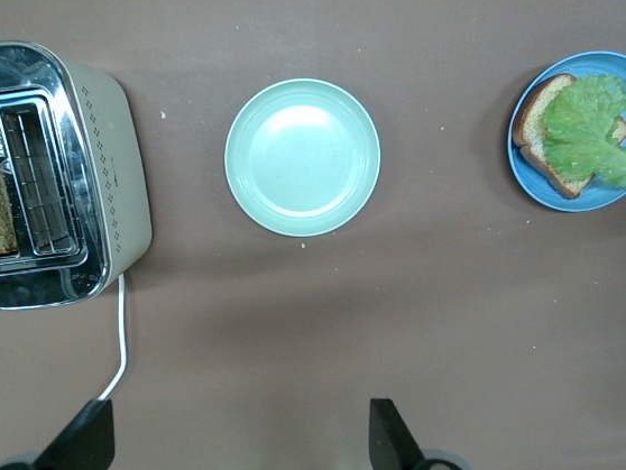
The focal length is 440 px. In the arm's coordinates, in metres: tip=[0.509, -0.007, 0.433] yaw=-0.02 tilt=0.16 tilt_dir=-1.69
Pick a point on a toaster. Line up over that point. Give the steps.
Toaster: pixel (54, 118)
Spot straight below the gripper: (268, 210)
Gap right in the image ≈ -0.187 m
Gap up in the image ≈ 0.117 m
Image right, in the arm's axes = (cos(yaw), sin(yaw)) = (cos(-0.02), sin(-0.02)) = (1.000, -0.020)
Image up, in the arm's axes = (-sin(yaw), cos(yaw)) = (0.020, 1.000)
Move = gap right × image right + gap up × image up = -0.187 × (1.000, -0.020) + 0.117 × (0.020, 1.000) = (-0.185, 0.121) m
New position = tip + move = (0.509, -0.007) + (-0.185, 0.121) = (0.324, 0.114) m
Distance to move = √((-0.185)² + 0.121²) = 0.221 m
Lined up to begin with (within 0.02 m)? 0.221 ≥ 0.02, so no
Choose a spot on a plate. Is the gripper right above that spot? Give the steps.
Plate: pixel (303, 154)
Spot straight below the gripper: (268, 210)
Gap right in the image ≈ 0.048 m
Gap up in the image ≈ 0.072 m
Image right, in the arm's axes = (cos(yaw), sin(yaw)) = (cos(-0.02), sin(-0.02)) = (1.000, -0.020)
Image up, in the arm's axes = (-sin(yaw), cos(yaw)) = (0.020, 1.000)
Move = gap right × image right + gap up × image up = 0.048 × (1.000, -0.020) + 0.072 × (0.020, 1.000) = (0.049, 0.071) m
New position = tip + move = (0.509, -0.007) + (0.049, 0.071) = (0.558, 0.064) m
Distance to move = √(0.049² + 0.071²) = 0.086 m
Lined up (within 0.02 m)? 0.086 ≥ 0.02, so no
